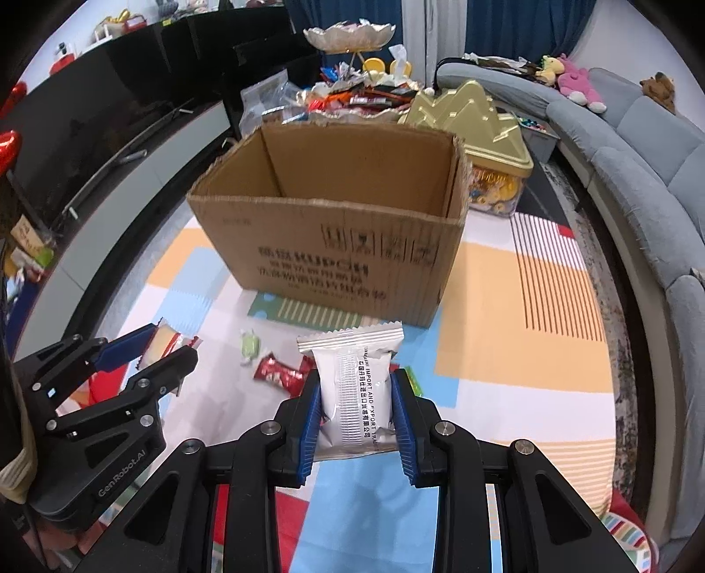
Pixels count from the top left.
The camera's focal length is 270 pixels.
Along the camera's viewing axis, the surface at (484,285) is 303 mm out.
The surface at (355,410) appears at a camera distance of 95 mm.
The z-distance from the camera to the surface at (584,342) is 250 mm.
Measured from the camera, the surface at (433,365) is 257 mm away.
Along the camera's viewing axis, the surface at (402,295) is 230 mm out.
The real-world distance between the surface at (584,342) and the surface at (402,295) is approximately 254 mm.
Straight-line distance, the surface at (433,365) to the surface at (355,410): 180 mm.
